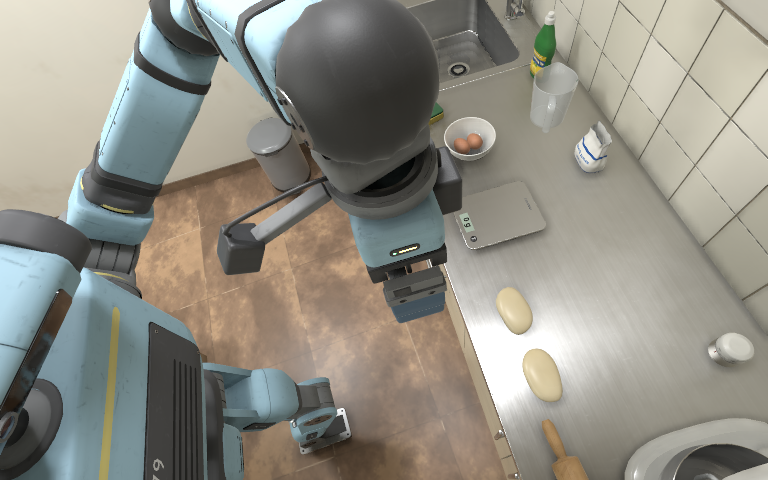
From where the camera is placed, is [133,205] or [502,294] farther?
[502,294]

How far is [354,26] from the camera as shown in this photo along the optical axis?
0.168 m

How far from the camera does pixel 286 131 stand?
2.237m

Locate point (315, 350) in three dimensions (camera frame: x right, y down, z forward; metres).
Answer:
(-0.326, 0.525, 2.027)

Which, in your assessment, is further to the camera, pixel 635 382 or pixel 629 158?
pixel 629 158

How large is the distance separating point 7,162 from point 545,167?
2605 mm

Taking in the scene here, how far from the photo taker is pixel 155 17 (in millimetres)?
466

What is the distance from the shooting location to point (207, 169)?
2576 millimetres

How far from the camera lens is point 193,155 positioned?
96.83 inches

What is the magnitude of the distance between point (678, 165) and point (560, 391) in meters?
0.630

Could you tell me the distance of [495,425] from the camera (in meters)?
1.401

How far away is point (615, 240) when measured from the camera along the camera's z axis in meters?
1.103

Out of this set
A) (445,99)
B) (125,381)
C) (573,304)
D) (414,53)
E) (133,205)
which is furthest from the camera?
(445,99)

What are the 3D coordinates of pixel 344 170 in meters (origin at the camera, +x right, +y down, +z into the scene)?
(-0.021, -0.037, 0.227)

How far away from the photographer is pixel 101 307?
0.538 m

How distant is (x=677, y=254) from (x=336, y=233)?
160.9 centimetres

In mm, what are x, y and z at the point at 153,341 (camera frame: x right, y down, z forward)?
(-334, 147, 618)

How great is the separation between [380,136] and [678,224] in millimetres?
1187

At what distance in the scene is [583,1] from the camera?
1.241 metres

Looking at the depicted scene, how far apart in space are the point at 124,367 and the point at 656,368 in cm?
102.4

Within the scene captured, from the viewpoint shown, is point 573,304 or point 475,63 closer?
point 573,304

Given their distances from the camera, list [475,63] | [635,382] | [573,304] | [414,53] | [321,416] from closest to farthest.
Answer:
[414,53]
[635,382]
[573,304]
[321,416]
[475,63]

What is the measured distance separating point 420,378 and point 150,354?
1.451 m
